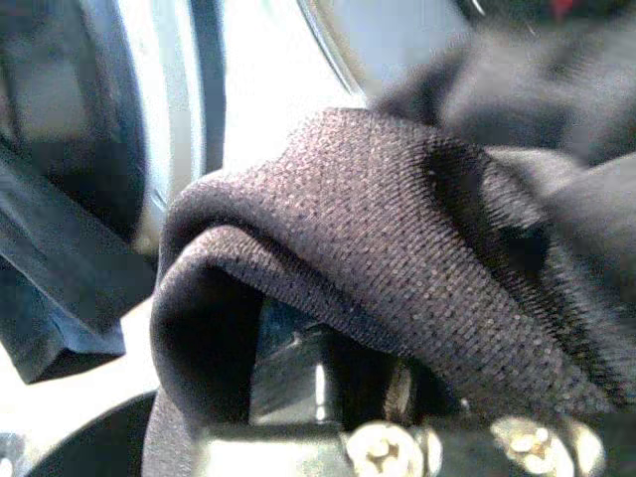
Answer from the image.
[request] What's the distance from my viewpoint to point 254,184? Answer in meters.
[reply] 0.058 m
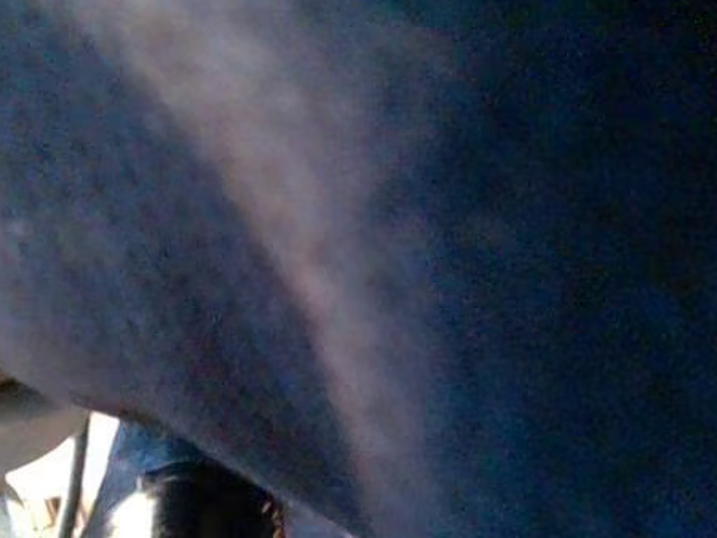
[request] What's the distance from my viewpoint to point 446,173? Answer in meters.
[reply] 0.041 m
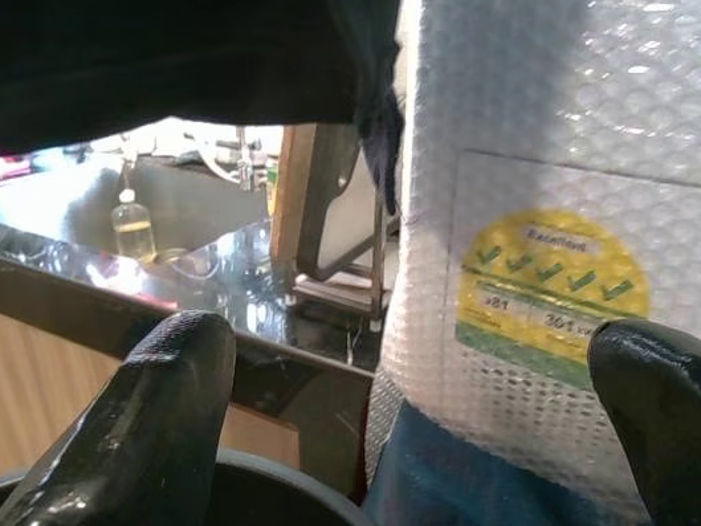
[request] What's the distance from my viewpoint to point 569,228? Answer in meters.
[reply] 0.215 m
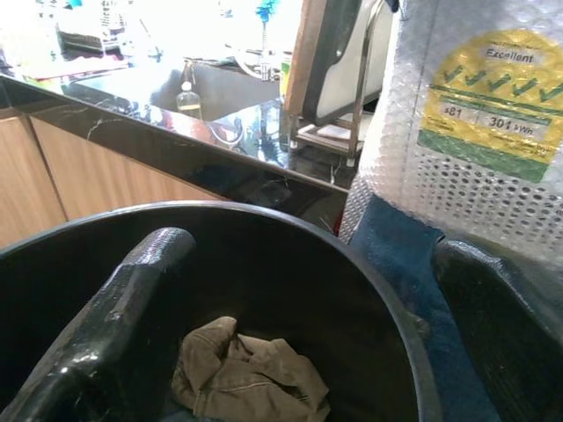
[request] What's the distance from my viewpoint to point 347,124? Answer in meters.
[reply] 0.523 m
